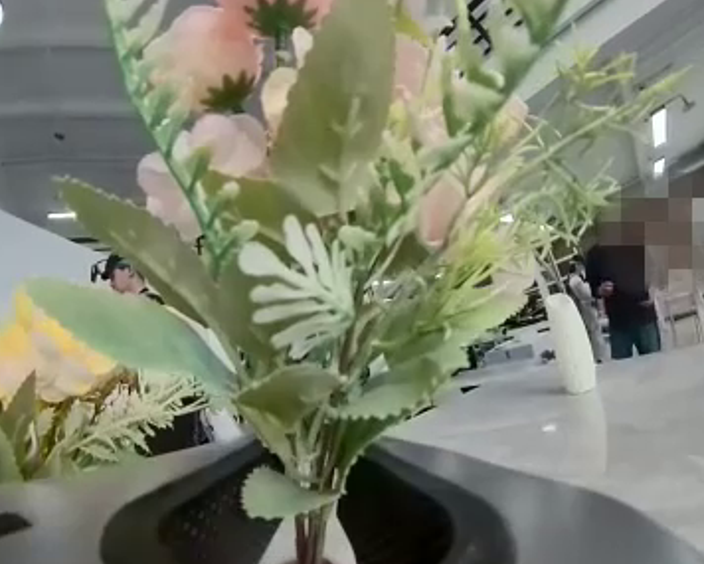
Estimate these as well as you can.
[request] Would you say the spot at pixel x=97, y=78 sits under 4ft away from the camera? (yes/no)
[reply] no
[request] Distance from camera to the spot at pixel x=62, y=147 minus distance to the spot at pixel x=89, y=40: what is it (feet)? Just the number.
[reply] 3.0
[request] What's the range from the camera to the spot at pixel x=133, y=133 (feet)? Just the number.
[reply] 12.0
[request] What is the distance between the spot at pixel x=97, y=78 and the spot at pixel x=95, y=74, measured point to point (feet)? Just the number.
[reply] 0.2
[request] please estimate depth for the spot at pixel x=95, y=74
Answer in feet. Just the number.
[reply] 8.8
